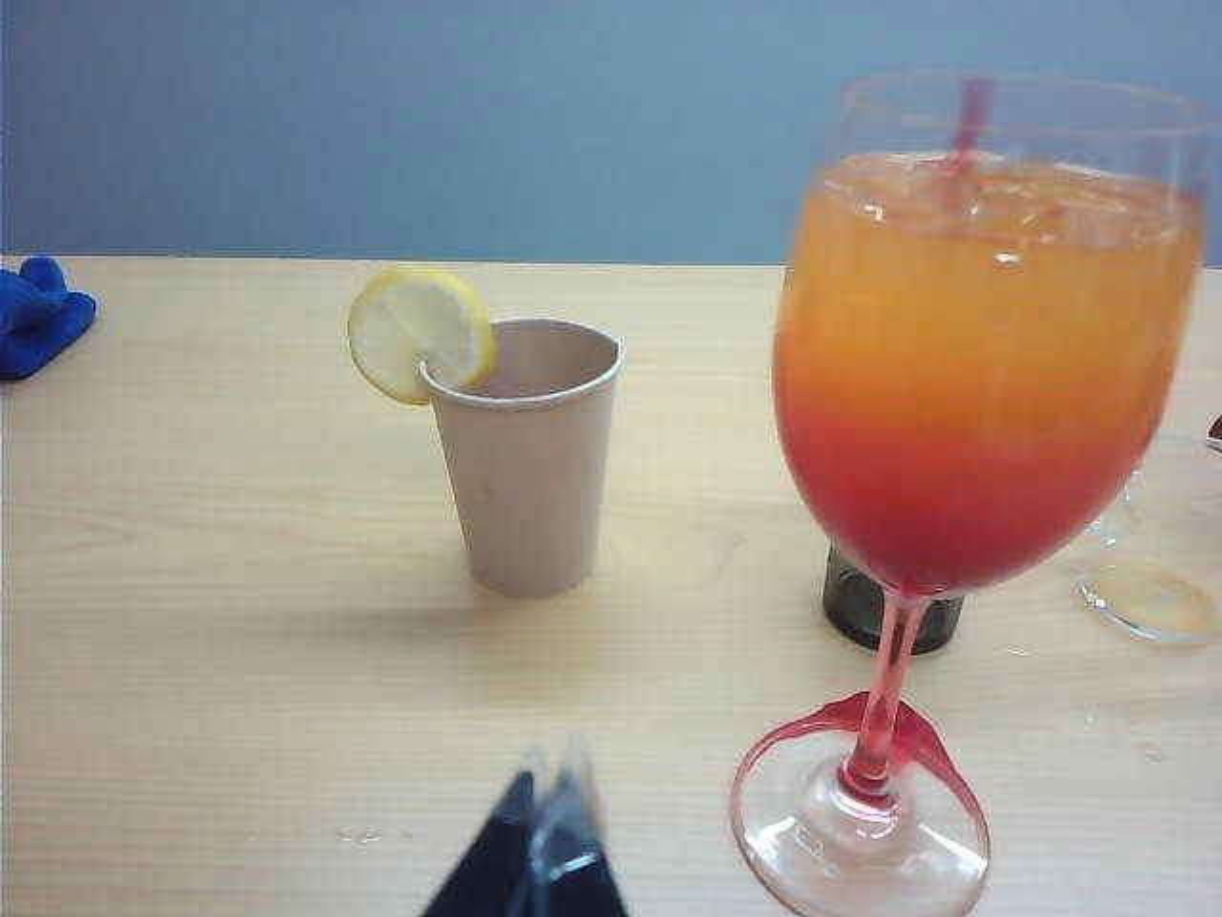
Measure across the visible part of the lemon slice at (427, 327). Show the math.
Actual size ≈ 5.3 cm
Endpoints: (352, 358), (481, 305)
Apparent size = √((481 - 352)² + (358 - 305)²) = 139 px
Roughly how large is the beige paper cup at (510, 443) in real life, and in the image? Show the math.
Actual size ≈ 11.0 cm
Endpoints: (491, 587), (527, 318)
Apparent size = √((527 - 491)² + (587 - 318)²) = 271 px
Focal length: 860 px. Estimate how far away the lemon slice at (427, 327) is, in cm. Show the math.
Distance from the camera = focal length · actual size / apparent size = 860 · 5.3 / 139 = 32.8 cm
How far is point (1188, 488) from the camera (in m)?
0.421
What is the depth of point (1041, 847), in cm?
25.4
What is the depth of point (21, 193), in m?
0.684
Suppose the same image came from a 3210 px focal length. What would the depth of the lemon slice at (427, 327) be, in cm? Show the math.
Distance from the camera = focal length · actual size / apparent size = 3210 · 5.3 / 139 = 122.4 cm
